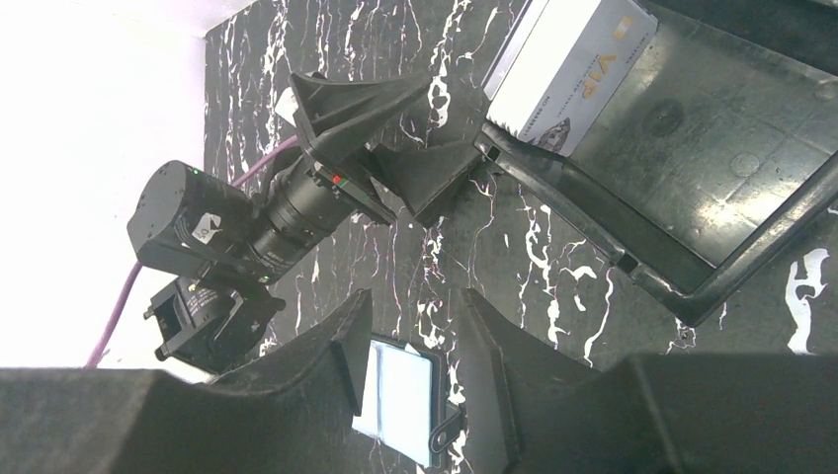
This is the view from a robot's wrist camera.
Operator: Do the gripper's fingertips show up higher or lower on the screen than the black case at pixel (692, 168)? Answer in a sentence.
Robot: In the picture, the gripper's fingertips appear lower than the black case at pixel (692, 168).
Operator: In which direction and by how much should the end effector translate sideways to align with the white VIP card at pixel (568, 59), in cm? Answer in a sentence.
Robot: To be in line with the white VIP card at pixel (568, 59), the fingertips should slide 8.2 cm to the right.
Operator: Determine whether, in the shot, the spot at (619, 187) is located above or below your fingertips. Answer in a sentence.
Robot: The spot at (619, 187) appears above the fingertips in the shot.
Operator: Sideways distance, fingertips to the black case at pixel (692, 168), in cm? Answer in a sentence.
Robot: The arm's lateral step to align the jaws with the black case at pixel (692, 168) is 15.1 cm to the right.
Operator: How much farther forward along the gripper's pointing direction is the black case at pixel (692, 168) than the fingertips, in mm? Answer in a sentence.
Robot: The fingertips would draw even with the black case at pixel (692, 168) after a forward move of 95 mm.
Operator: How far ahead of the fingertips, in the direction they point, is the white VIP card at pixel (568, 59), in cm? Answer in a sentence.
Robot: The along-axis distance from the fingertips to the white VIP card at pixel (568, 59) works out to 13.5 cm.
